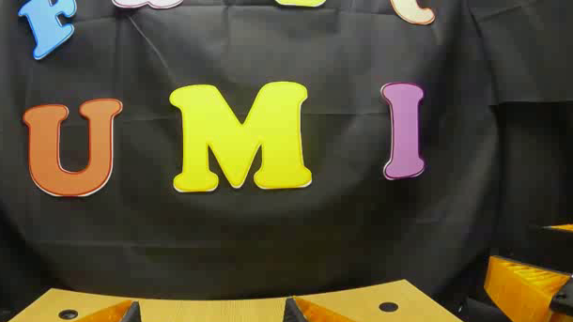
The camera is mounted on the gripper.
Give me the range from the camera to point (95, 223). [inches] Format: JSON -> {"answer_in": 24.7}
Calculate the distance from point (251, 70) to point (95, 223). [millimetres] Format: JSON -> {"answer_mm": 602}
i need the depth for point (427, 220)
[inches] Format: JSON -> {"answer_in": 33.0}
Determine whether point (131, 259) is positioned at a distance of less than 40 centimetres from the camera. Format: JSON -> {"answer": false}
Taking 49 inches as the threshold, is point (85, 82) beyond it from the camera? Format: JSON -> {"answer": false}
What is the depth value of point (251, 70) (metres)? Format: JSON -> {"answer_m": 0.734}
